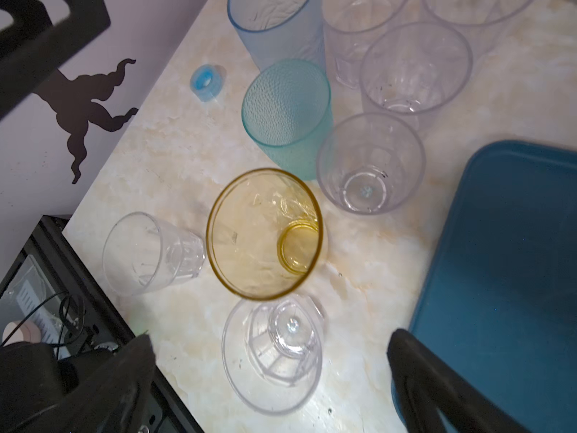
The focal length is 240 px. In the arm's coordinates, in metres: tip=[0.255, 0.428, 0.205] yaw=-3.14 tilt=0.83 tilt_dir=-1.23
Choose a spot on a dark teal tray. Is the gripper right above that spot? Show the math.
Dark teal tray: pixel (520, 314)
Where the gripper would land: (328, 306)
Gap right in the picture: about 0.162 m
Gap up in the picture: about -0.003 m
Picture right, in the arm's axes = (cos(yaw), sin(yaw)) = (cos(-3.14), sin(-3.14)) = (-1.000, -0.002)
Picture up, in the arm's axes = (-sin(yaw), cos(yaw)) = (0.002, -1.000)
Move = gap right * picture right + gap up * picture up = 0.162 * (-1.000, -0.002) + (-0.003) * (0.002, -1.000) = (-0.162, 0.003) m
New position = tip + move = (0.255, 0.428) + (-0.162, 0.003) = (0.093, 0.431) m
Length of the move = sqrt((-0.162)^2 + 0.003^2) = 0.162 m
Lined up (within 0.02 m)? 0.162 >= 0.02, so no
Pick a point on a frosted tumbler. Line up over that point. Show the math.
Frosted tumbler: pixel (277, 26)
Where the gripper would land: (328, 306)
Gap right in the picture: about -0.006 m
Gap up in the picture: about 0.203 m
Picture right, in the arm's axes = (cos(yaw), sin(yaw)) = (cos(-3.14), sin(-3.14)) = (-1.000, -0.002)
Picture up, in the arm's axes = (-sin(yaw), cos(yaw)) = (0.002, -1.000)
Move = gap right * picture right + gap up * picture up = -0.006 * (-1.000, -0.002) + 0.203 * (0.002, -1.000) = (0.006, -0.203) m
New position = tip + move = (0.255, 0.428) + (0.006, -0.203) = (0.261, 0.225) m
Length of the move = sqrt(0.006^2 + (-0.203)^2) = 0.203 m
Already lined up (within 0.02 m)? 0.203 >= 0.02, so no
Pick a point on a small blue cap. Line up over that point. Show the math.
Small blue cap: pixel (207, 80)
Where the gripper would land: (328, 306)
Gap right in the picture: about -0.166 m
Gap up in the picture: about 0.319 m
Picture right, in the arm's axes = (cos(yaw), sin(yaw)) = (cos(-3.14), sin(-3.14)) = (-1.000, -0.002)
Picture up, in the arm's axes = (-sin(yaw), cos(yaw)) = (0.002, -1.000)
Move = gap right * picture right + gap up * picture up = -0.166 * (-1.000, -0.002) + 0.319 * (0.002, -1.000) = (0.167, -0.319) m
New position = tip + move = (0.255, 0.428) + (0.167, -0.319) = (0.422, 0.109) m
Length of the move = sqrt(0.167^2 + (-0.319)^2) = 0.360 m
Already lined up (within 0.02 m)? 0.360 >= 0.02, so no
